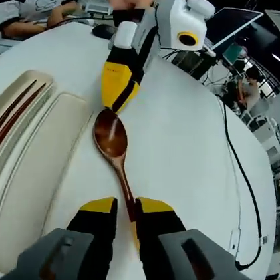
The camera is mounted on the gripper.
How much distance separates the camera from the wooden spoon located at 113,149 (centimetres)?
15.2 centimetres
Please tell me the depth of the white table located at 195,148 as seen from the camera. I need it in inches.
9.4 inches
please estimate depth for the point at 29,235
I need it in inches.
2.9 inches
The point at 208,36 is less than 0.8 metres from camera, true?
Yes
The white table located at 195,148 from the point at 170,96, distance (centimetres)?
12.2 centimetres
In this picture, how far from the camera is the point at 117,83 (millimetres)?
131 millimetres
